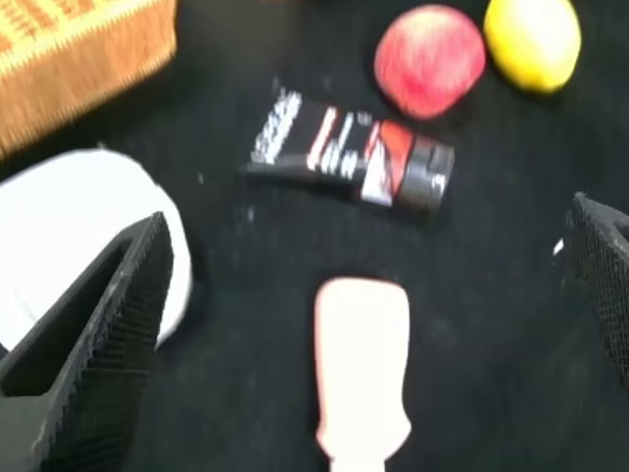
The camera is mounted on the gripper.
<question>Which is further into the scene, the pink bottle at (360, 377) or the spot at pixel (606, 462)?</question>
<answer>the spot at pixel (606, 462)</answer>
<question>How far away does the spot at pixel (28, 9) sit from the point where this was shot? Measure in mm.</question>
<answer>~316 millimeters</answer>
<question>Give an estimate of the distance between the spot at pixel (606, 462) and the pink bottle at (360, 377). Measure in mm.</question>
<answer>~190 millimeters</answer>
<question>If I'm looking through this camera, how far away is the spot at pixel (258, 467)? Measure in mm.</question>
<answer>~274 millimeters</answer>
<question>Would you say the spot at pixel (210, 340) sits under 200 millimeters away from the camera?</question>
<answer>no</answer>
<question>Of the two, the spot at pixel (243, 410) and the spot at pixel (562, 126), which is closest to the camera?</question>
<answer>the spot at pixel (243, 410)</answer>
<question>Are the camera and the spot at pixel (382, 144) separated by more than 200 millimeters?</question>
<answer>yes</answer>
